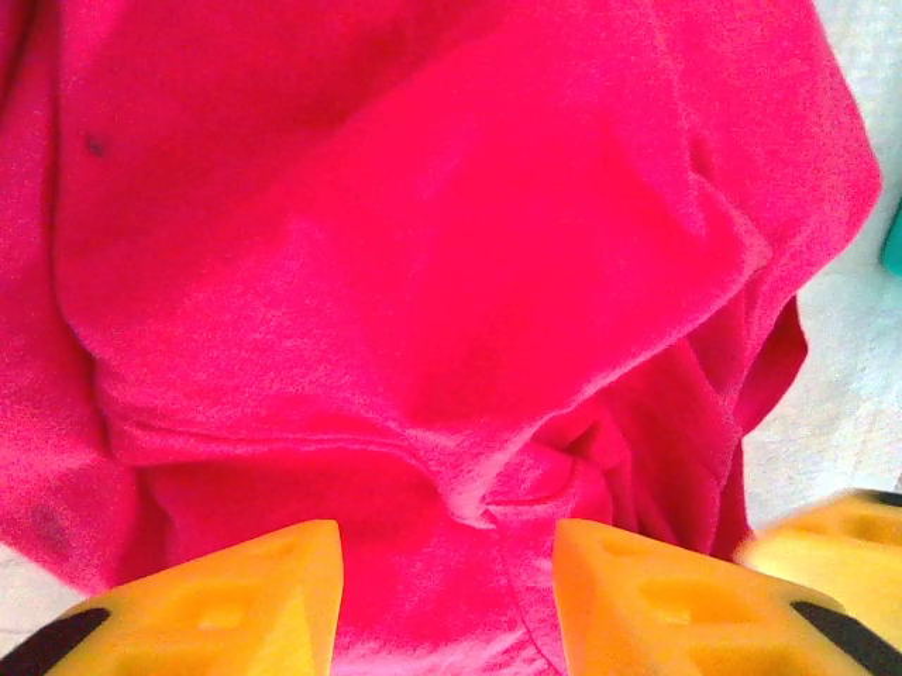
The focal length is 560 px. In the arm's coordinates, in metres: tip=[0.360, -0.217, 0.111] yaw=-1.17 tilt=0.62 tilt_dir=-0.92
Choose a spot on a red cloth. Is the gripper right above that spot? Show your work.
Red cloth: at (430, 275)
Where the gripper would land: (336, 443)
Error right in the image ≈ 0.023 m
Error up in the image ≈ 0.037 m
Image right, in the arm's axes = (cos(yaw), sin(yaw)) = (cos(-1.17), sin(-1.17)) = (0.390, -0.921)
Image up, in the arm's axes = (-sin(yaw), cos(yaw)) = (0.921, 0.390)
Move = error right × image right + error up × image up = 0.023 × (0.390, -0.921) + 0.037 × (0.921, 0.390) = (0.043, -0.007) m
Target = tip + move = (0.360, -0.217) + (0.043, -0.007) = (0.403, -0.224) m
Distance to move = √(0.043² + (-0.007)²) = 0.044 m
Lined up (within 0.02 m)? 0.044 ≥ 0.02, so no
